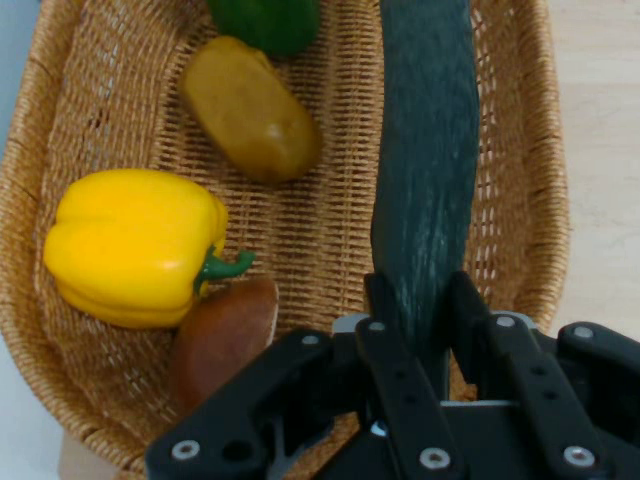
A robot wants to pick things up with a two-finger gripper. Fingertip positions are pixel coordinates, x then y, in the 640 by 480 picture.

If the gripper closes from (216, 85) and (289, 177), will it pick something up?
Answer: No

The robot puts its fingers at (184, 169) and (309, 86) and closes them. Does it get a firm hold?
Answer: Yes

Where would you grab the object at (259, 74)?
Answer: [[194, 160], [298, 90]]

